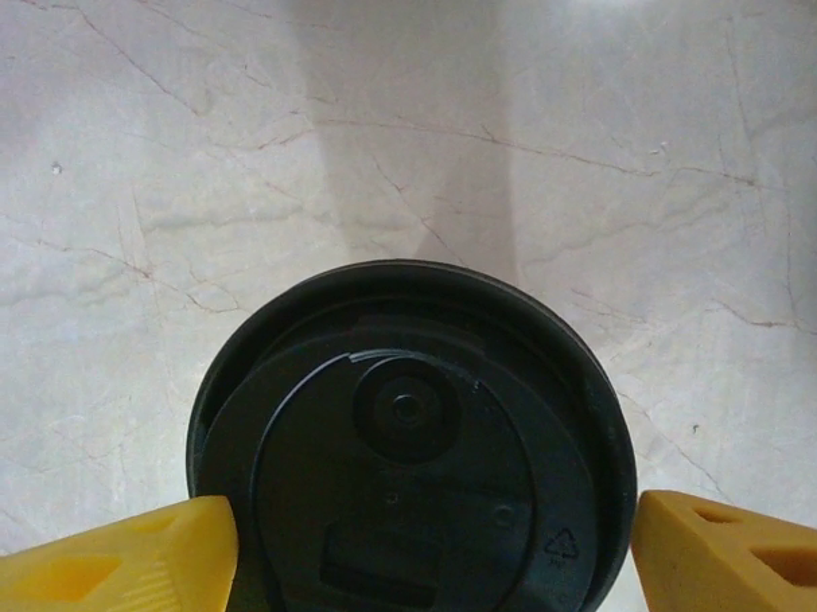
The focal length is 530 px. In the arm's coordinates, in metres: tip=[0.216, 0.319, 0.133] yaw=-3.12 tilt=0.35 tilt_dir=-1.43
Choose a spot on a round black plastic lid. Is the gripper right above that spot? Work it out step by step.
Round black plastic lid: at (411, 457)
Spot straight below the gripper: (432, 523)
Gap right in the image: about -0.004 m
Gap up in the image: about 0.013 m
Image right, in the arm's axes = (cos(yaw), sin(yaw)) = (cos(-3.12), sin(-3.12)) = (-1.000, -0.022)
Image up, in the arm's axes = (-sin(yaw), cos(yaw)) = (0.022, -1.000)
Move = gap right * image right + gap up * image up = -0.004 * (-1.000, -0.022) + 0.013 * (0.022, -1.000) = (0.004, -0.013) m
Goal = tip + move = (0.216, 0.319) + (0.004, -0.013) = (0.220, 0.306) m
Length of the move = sqrt(0.004^2 + (-0.013)^2) = 0.014 m
Lined up (within 0.02 m)? 0.014 < 0.02, so yes
